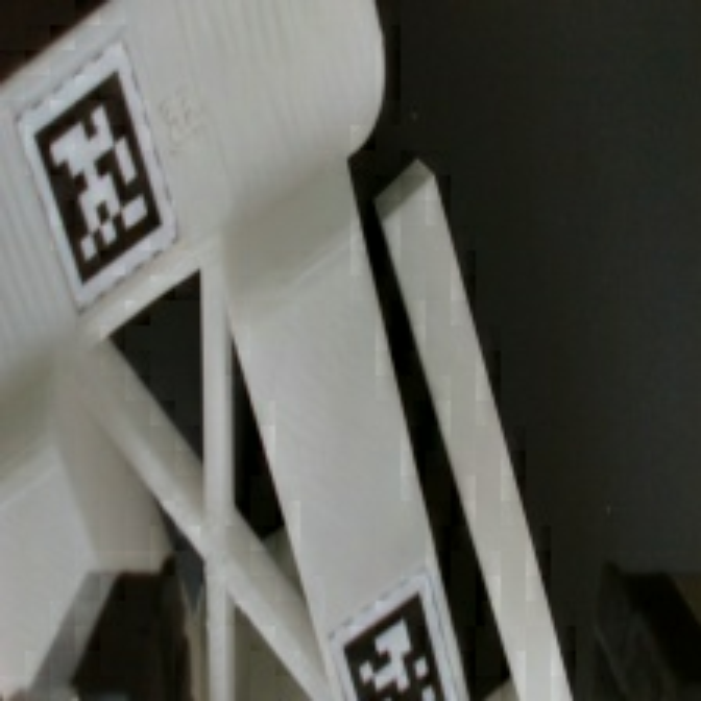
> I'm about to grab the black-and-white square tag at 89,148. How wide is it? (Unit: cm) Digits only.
2.3
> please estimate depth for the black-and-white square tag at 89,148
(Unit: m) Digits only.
0.104
